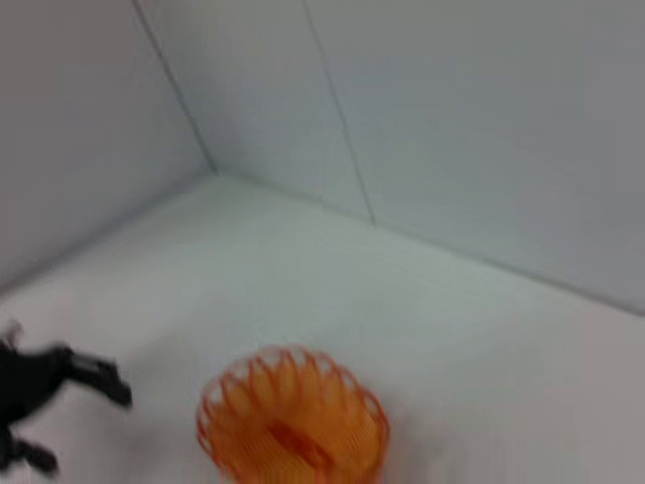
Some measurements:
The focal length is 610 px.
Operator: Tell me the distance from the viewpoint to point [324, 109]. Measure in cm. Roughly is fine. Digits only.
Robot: 70
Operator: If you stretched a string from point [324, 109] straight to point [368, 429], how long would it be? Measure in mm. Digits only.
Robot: 367
